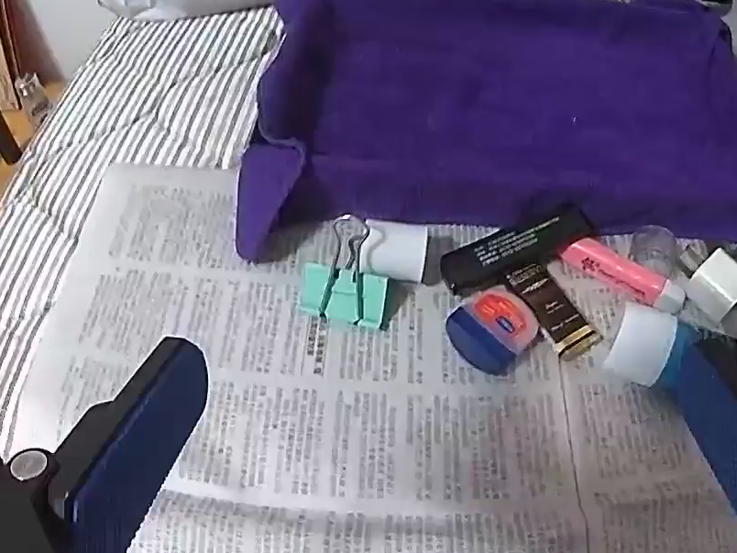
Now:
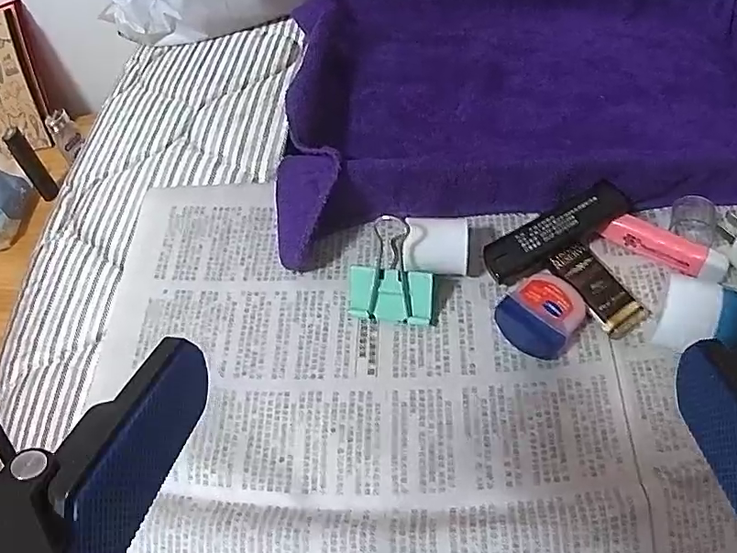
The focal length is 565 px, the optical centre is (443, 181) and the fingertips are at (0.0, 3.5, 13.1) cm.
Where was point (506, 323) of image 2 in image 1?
[457, 334]
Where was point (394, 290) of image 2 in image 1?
[347, 290]
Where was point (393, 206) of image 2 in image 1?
[355, 207]
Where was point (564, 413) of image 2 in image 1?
[508, 430]
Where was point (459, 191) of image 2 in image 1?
[423, 198]
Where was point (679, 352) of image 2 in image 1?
[630, 377]
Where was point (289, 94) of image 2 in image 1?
[261, 82]
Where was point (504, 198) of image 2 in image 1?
[468, 209]
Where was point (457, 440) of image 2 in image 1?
[399, 448]
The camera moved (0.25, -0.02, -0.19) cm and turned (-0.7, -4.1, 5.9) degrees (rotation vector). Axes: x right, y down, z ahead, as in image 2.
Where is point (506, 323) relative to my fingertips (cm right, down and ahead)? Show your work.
Match in image 1: (457, 334)
Lens distortion: small
Without the rotation = (457, 334) rotated by (0.7, 4.1, -5.9) degrees = (513, 323)
Shift in x = 513 - 506 = 7 px, too small to triangulate
Estimated depth ≈ 25.1 cm
Right of the camera ≈ 2.9 cm
Down from the camera ≈ 6.5 cm
Offset = (right, down, depth) - fingertips = (2.9, 6.5, 25.1) - (0.0, 3.5, 13.1) = (2.9, 3.0, 12.0) cm
If I closed now, would that point be between the fingertips? no
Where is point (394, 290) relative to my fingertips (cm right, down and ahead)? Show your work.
Match in image 1: (347, 290)
Lens distortion: small
Without the rotation = (347, 290) rotated by (0.7, 4.1, -5.9) degrees = (399, 289)
Shift in x = 399 - 394 = 5 px, too small to triangulate
Estimated depth ≈ 26.8 cm
Right of the camera = (x - centre x) · depth / focal length = (394 - 443) · 26.8 / 565 = -2.3 cm
Down from the camera = (y - centre y) · depth / focal length = (290 - 181) · 26.8 / 565 = 5.2 cm
Offset = (right, down, depth) - fingertips = (-2.3, 5.2, 26.8) - (0.0, 3.5, 13.1) = (-2.3, 1.7, 13.7) cm
If I closed now, would that point be between the fingertips? no
